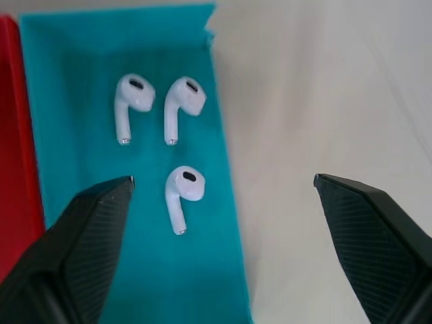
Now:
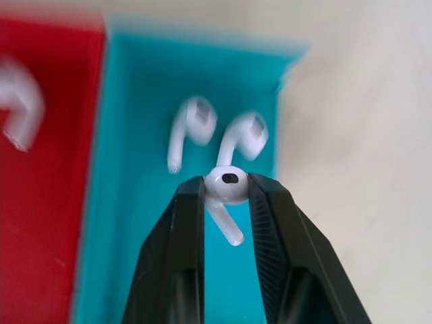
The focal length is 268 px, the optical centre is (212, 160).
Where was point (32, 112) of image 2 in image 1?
out of view
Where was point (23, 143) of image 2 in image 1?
out of view
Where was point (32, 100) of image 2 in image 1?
out of view
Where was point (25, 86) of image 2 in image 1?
out of view
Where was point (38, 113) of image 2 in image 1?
out of view
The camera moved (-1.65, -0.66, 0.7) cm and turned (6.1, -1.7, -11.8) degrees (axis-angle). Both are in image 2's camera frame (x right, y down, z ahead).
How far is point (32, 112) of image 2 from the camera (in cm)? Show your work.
Match in image 1: out of view, so can't triangulate
Estimated depth ≈ 15.1 cm
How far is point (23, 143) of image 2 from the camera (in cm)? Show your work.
Match in image 1: out of view, so can't triangulate
Estimated depth ≈ 15.0 cm
